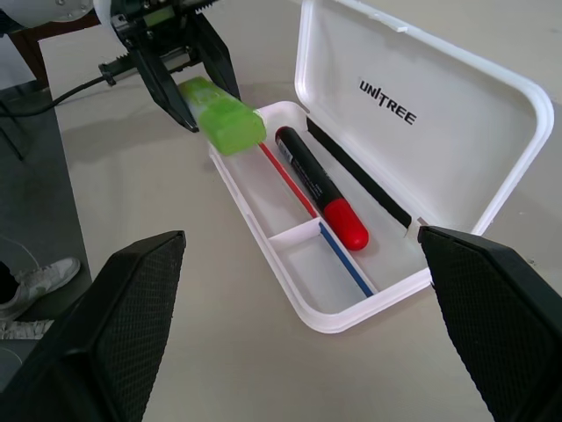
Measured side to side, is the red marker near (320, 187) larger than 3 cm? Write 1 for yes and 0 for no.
0
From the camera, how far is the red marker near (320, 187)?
235 mm
